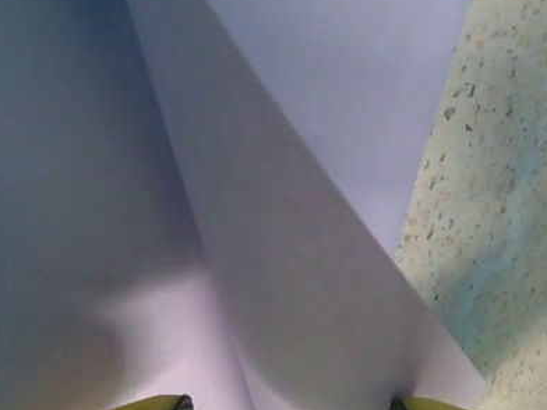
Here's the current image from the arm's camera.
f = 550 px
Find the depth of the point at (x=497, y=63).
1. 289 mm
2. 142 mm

2.

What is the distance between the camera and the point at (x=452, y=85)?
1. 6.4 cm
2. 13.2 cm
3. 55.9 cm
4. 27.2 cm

2.

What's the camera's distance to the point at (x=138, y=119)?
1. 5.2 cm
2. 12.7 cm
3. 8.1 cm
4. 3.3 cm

3.

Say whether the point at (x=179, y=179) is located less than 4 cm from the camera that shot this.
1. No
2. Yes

1.

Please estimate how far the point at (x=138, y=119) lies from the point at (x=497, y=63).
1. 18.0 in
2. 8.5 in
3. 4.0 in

3.

